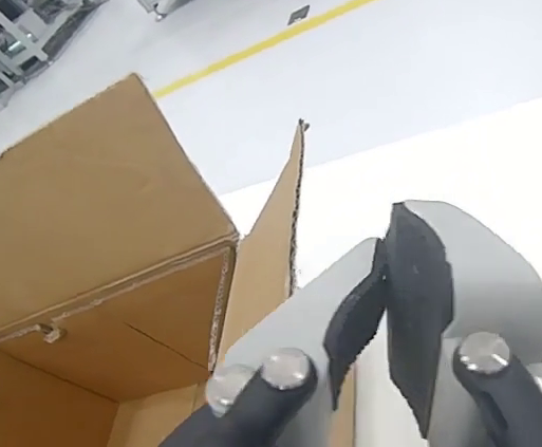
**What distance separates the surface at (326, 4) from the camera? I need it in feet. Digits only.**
8.1

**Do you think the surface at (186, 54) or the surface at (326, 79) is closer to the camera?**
surface at (326, 79)

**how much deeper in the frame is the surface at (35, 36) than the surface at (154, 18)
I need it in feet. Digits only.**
3.2

